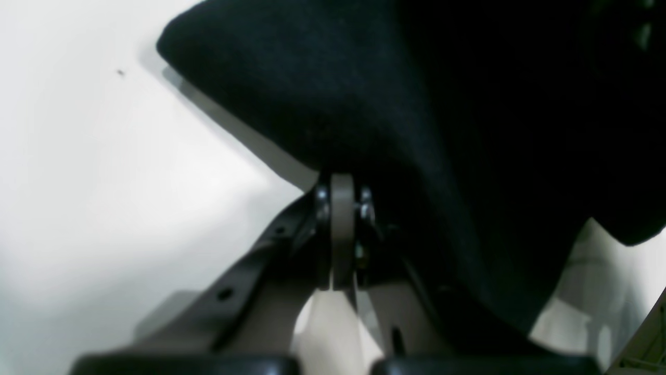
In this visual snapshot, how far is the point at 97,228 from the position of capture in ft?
0.315

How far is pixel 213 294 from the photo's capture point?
0.063m

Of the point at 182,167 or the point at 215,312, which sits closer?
the point at 215,312

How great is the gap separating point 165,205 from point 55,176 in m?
0.034

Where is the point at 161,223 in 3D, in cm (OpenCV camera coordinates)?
(-6.4, 1.2, 10.2)

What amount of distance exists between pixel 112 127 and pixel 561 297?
24.3 centimetres

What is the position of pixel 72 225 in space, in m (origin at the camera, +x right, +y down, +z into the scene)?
(-0.089, 0.012, 0.094)

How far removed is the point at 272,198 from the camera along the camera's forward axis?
0.115m

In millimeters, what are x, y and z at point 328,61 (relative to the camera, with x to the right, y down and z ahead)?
(-4, -46, 101)

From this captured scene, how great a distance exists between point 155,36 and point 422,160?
0.363 ft

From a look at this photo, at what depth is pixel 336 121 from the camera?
0.339ft

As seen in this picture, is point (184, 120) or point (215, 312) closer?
point (215, 312)

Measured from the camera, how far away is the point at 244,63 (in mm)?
97

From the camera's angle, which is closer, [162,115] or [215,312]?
[215,312]

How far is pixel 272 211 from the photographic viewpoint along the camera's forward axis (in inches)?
4.50

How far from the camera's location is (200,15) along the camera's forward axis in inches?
3.68

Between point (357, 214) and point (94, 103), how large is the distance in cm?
9.8

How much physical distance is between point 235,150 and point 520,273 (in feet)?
0.480

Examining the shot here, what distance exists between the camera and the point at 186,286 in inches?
4.06

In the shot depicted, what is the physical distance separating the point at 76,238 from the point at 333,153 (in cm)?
9.2

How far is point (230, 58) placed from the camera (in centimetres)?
9.7
